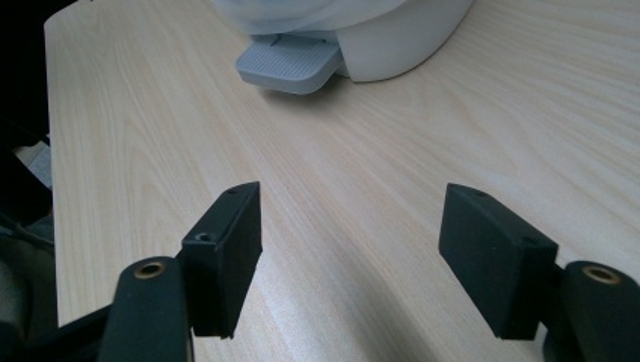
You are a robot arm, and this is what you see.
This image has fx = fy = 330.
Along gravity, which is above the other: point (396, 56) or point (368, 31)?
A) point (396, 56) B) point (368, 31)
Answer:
B)
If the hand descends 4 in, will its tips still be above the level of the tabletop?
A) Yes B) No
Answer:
B)
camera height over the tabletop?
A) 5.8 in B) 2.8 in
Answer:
A)
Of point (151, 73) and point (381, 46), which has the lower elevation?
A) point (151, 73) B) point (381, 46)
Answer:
A)
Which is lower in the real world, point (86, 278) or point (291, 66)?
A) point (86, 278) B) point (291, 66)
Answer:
A)
